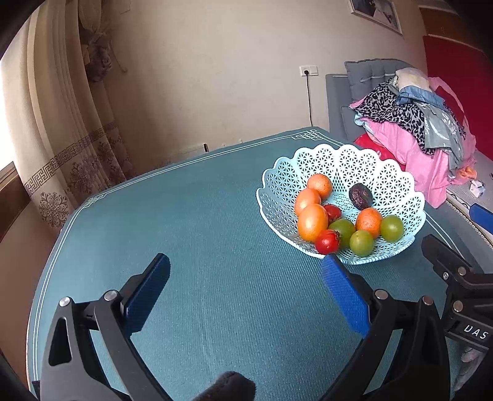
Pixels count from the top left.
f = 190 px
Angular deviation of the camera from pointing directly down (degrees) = 52
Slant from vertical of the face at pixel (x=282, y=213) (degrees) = 50
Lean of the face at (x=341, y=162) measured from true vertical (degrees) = 35
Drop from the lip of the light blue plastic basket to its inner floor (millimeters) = 54
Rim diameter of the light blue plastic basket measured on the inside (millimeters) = 210
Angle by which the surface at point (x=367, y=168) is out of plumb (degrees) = 36
